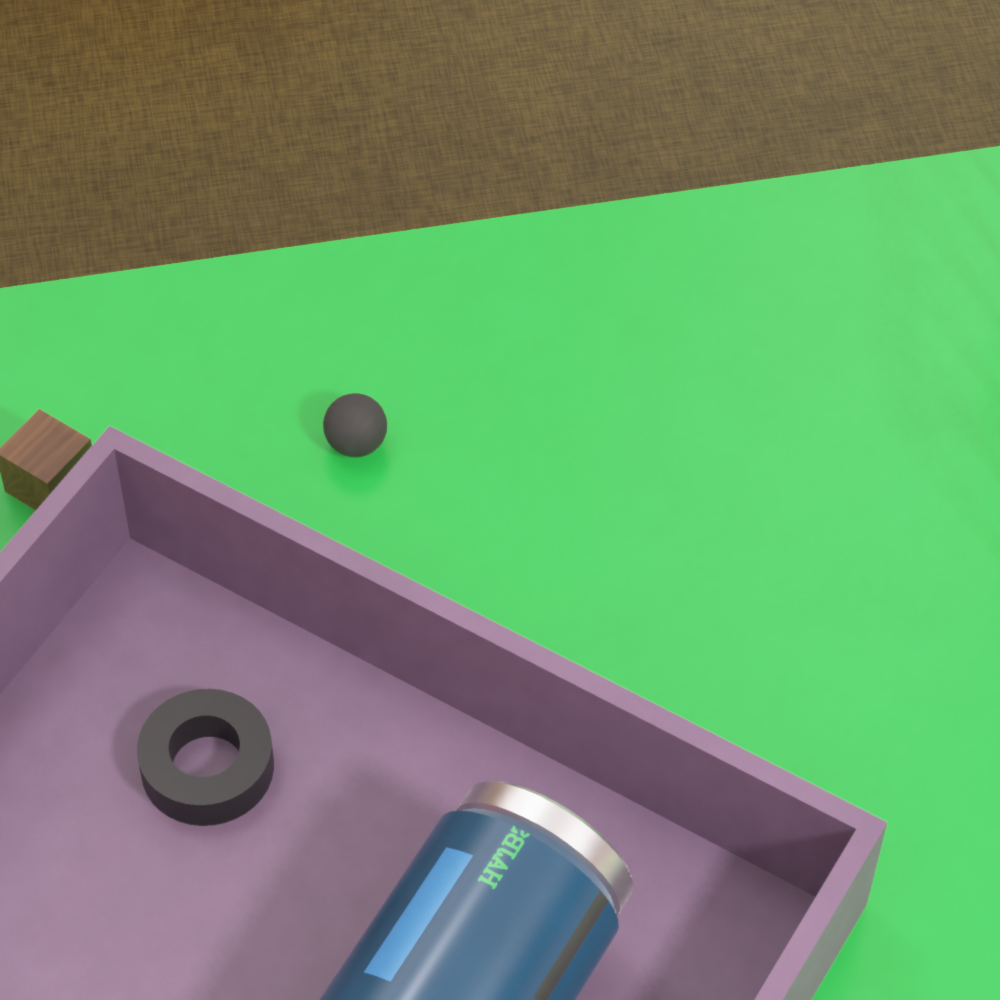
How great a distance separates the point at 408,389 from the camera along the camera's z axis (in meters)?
1.378

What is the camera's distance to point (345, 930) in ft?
3.937

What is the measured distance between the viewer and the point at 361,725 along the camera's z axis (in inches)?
49.62

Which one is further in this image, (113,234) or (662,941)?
(113,234)

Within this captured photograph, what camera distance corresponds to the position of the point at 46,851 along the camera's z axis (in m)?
1.221

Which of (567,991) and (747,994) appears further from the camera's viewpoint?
(747,994)

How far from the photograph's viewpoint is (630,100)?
2.658m

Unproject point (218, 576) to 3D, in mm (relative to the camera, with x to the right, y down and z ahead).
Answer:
(-133, 36, 1299)

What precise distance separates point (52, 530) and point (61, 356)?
17.1 centimetres

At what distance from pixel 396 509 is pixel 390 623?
108mm

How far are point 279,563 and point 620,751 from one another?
0.590 feet

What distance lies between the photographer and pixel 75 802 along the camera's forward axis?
1.236m

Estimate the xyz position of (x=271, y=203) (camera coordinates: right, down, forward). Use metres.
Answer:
(-0.214, -0.278, 2.577)

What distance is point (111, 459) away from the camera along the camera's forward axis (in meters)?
1.264

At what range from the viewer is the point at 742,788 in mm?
1176

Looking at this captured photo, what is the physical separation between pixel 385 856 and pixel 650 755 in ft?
0.418

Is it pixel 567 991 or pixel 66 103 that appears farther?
pixel 66 103

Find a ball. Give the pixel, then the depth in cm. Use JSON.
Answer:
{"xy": [355, 425], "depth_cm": 132.9}
